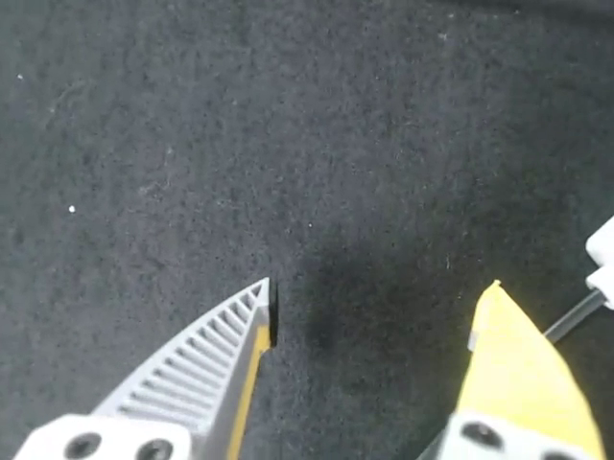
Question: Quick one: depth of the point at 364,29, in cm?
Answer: approx. 14.4 centimetres

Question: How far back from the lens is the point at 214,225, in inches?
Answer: approx. 5.7 inches

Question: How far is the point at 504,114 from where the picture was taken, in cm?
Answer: approx. 14.0 centimetres

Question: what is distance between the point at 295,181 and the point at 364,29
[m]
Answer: approx. 0.055 metres

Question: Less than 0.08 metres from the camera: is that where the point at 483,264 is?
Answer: no

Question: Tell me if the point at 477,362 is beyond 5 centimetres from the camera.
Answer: yes

